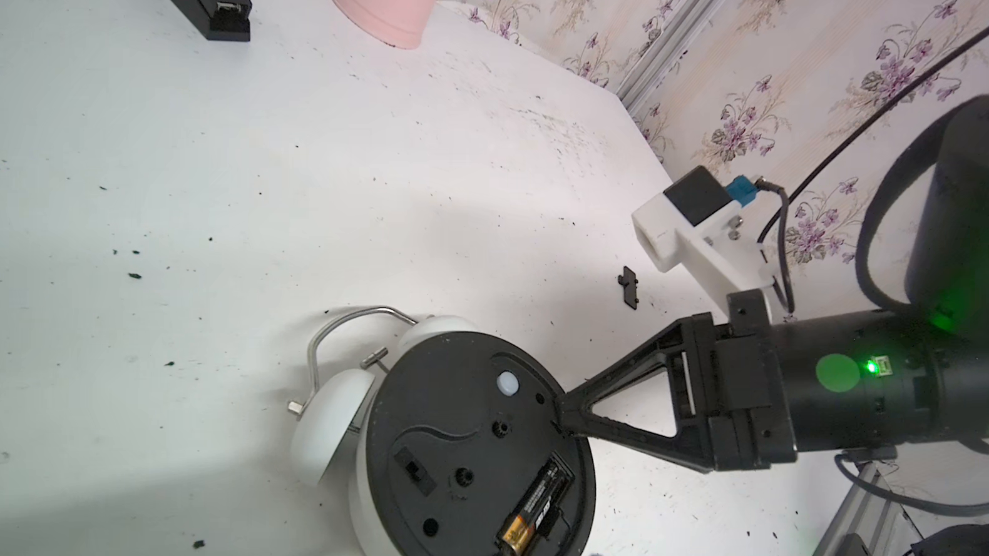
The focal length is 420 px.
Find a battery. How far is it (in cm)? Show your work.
Position in the image: (539, 503)
Edge pixels: (510, 549), (566, 465)
Apparent size = √((566 − 510)² + (549 − 465)²) = 101 px
Real size ≈ 4.8 cm
Distance = focal length × real size / apparent size = 420 × 4.8 / 101 = 20.0 cm
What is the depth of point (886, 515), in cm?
56.8
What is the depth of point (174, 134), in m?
0.234
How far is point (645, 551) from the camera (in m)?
0.288
